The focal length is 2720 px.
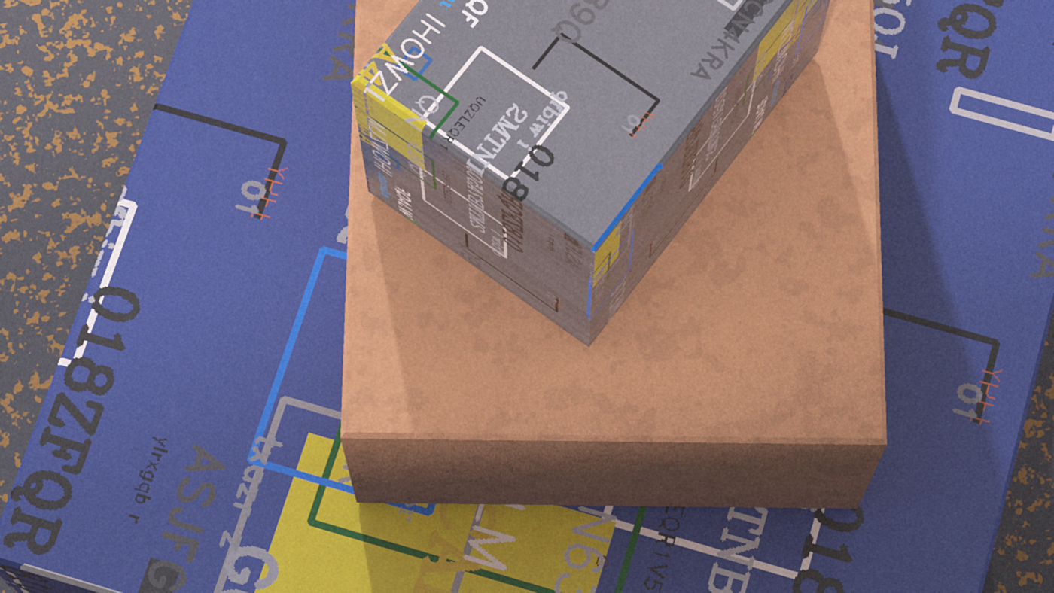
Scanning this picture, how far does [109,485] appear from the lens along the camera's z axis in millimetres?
479

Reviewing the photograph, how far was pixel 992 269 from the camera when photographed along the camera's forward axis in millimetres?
491

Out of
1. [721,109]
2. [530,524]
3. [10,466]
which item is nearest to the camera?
[721,109]

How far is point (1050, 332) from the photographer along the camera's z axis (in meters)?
0.62

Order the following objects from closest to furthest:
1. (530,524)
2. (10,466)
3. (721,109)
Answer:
(721,109) → (530,524) → (10,466)

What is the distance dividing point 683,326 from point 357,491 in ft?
0.22

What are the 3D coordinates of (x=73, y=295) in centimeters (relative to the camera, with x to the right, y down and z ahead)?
(-10.5, 0.0, 62.9)

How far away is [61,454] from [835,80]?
5.92 inches

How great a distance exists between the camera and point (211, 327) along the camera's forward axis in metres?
0.49

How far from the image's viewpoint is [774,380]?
0.44 metres

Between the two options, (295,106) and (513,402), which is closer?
(513,402)

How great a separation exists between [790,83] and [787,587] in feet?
0.29

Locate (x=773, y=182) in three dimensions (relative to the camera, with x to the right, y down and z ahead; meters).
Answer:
(0.041, -0.019, 0.450)

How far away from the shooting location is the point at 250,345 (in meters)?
0.49

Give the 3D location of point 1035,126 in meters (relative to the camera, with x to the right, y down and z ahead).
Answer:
(0.093, -0.031, 0.500)

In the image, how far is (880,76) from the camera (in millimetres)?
503

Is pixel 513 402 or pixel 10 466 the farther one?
pixel 10 466

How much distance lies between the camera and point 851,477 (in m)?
0.46

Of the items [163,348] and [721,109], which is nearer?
[721,109]

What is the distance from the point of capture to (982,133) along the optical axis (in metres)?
0.50

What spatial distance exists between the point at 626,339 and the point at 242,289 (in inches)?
3.30

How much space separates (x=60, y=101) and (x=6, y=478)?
0.09 metres

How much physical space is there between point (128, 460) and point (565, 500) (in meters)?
0.08
